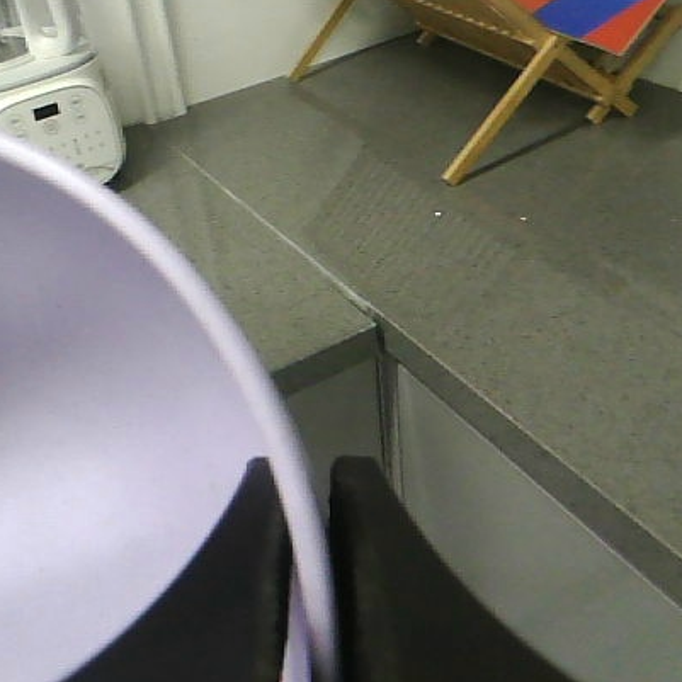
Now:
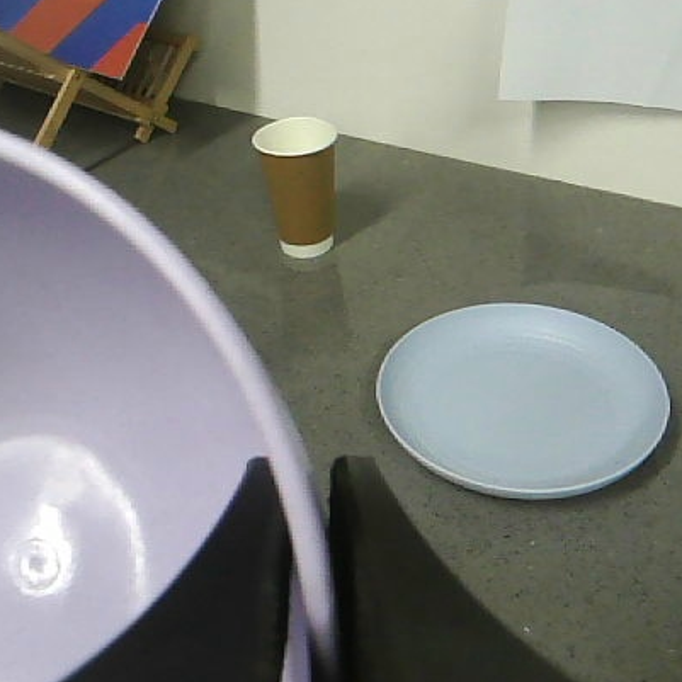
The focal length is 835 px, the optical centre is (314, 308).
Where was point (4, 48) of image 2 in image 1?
[494, 6]
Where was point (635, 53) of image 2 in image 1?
out of view
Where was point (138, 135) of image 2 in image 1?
[591, 115]
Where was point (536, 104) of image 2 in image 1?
out of view
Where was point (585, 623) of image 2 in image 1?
out of view
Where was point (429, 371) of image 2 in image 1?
out of view
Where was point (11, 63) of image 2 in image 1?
[481, 21]
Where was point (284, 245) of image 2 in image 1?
out of view
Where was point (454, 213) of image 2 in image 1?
out of view
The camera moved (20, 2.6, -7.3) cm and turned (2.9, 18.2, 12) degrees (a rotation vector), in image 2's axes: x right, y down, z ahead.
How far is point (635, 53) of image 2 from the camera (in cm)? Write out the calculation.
Same point in image 1: out of view, so can't triangulate
Estimated depth ~ 85.5 cm
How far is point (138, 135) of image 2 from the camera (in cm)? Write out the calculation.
Same point in image 1: (591, 115)
Lens distortion: small
Without the rotation = (591, 115) rotated by (-2.9, -18.2, -12) degrees = (278, 143)
Disparity in x = 278 - 138 = 140 px
Pixels from centre = 278 - 314 = -36 px
Depth = (focal length * move right - pixels from centre * move ahead) / disparity = (835 * 20 - (-36) * (-7.3)) / 140 = (16700 - 262.8) / 140 = 16437.2 / 140 = 117.4 cm
